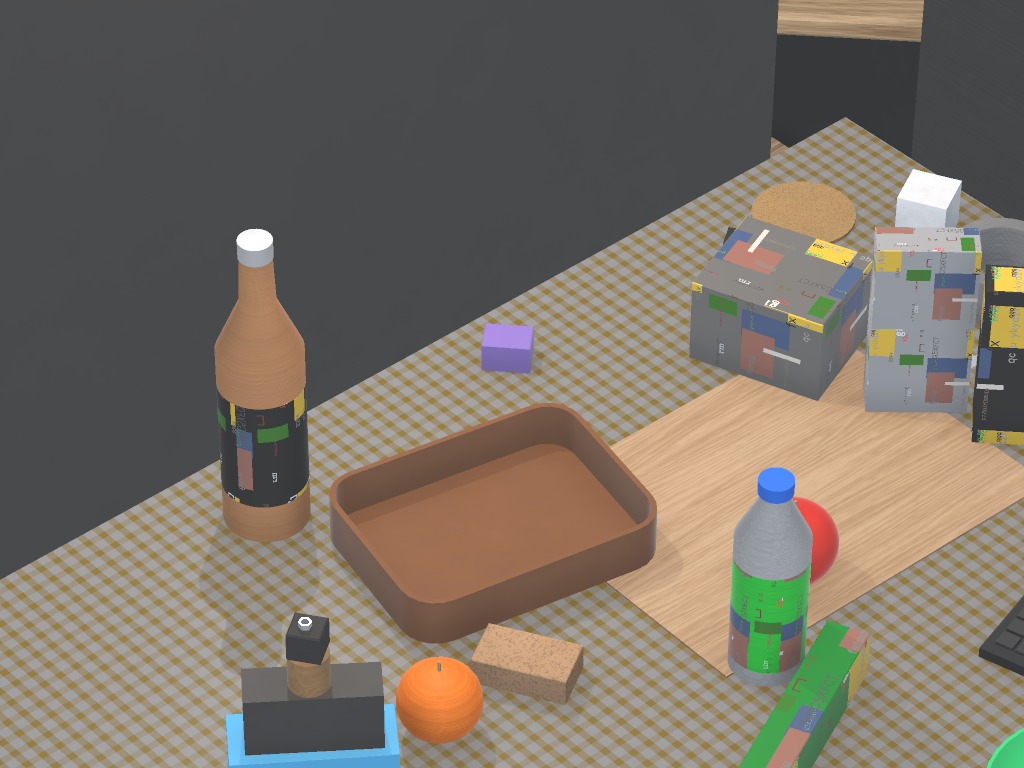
Prompt: real length of the coaster? A rough figure will do.
Response: 0.1 m.

Prompt: Give me a length estimate for the box near (527, 663). A rough figure will do.
Response: 0.1 m.

Prompt: Am I right that the block near (507, 348) is wider than 0.02 m?
Response: Yep.

Prompt: Confirm or deny: the bottle near (262, 405) is wider than 0.097 m.
Response: Nope.

Prompt: How far does the box near (527, 663) sit from the block near (507, 348)? A rough figure will do.
Response: 0.4 m.

Prompt: Please report the distance between the lens and the bottle near (262, 405). A rough figure will do.
Response: 3.5 m.

